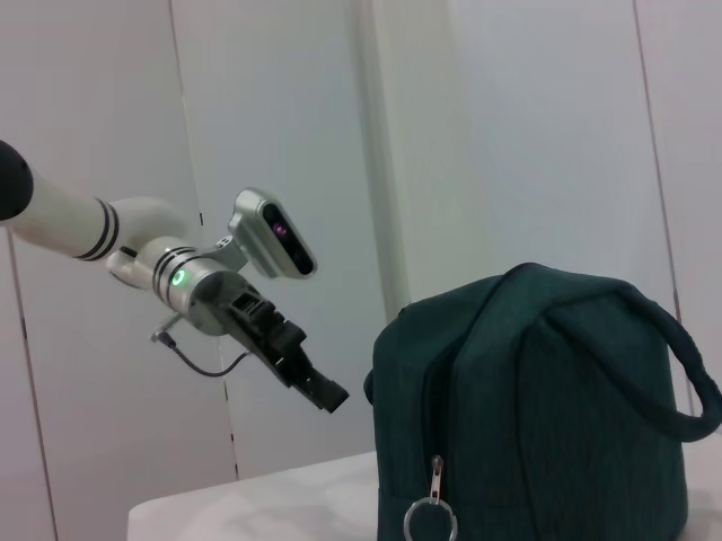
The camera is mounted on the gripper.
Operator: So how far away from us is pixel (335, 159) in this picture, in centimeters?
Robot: 139.9 cm.
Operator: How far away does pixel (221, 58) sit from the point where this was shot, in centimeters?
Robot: 140.3 cm.
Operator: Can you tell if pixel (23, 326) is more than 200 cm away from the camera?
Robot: No.
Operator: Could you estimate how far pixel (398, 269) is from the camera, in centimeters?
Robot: 140.2 cm.
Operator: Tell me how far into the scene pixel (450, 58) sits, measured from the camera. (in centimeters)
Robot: 106.1 cm.
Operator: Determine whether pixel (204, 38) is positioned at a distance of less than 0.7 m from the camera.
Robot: No.
